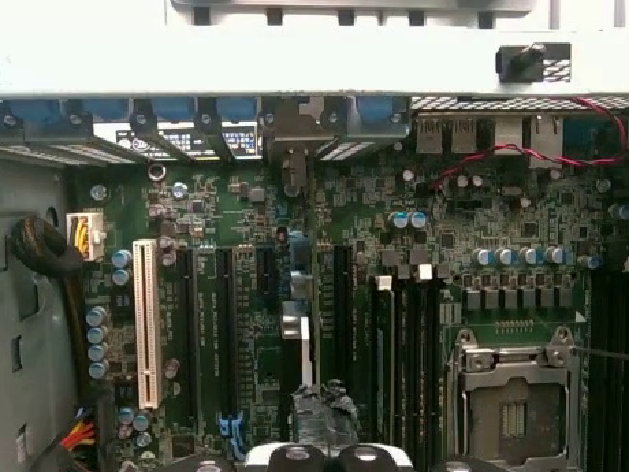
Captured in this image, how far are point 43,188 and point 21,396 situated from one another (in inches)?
3.68

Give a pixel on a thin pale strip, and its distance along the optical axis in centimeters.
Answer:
(304,357), 21.3 centimeters

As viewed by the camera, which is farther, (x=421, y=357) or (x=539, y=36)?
(x=421, y=357)

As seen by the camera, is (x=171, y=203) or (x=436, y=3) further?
(x=436, y=3)

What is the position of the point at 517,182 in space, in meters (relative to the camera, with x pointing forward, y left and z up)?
(0.294, -0.109, 0.029)

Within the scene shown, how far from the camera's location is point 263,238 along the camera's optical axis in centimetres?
28.3

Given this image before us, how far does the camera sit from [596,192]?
0.30m

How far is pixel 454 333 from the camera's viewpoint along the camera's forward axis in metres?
0.30

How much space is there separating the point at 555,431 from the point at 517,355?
5.2 cm

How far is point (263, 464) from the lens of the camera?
0.351ft

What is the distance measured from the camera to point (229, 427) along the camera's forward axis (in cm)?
27.8

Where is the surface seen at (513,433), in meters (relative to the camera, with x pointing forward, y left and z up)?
(0.300, -0.111, -0.110)

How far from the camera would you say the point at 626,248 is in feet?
0.99

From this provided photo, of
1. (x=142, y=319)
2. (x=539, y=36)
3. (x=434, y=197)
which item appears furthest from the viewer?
(x=434, y=197)

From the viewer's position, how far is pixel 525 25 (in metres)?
0.31

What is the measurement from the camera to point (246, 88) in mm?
132

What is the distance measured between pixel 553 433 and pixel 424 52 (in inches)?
9.93

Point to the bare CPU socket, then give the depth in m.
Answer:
(513, 412), 0.299 m

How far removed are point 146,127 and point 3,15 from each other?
0.575 ft
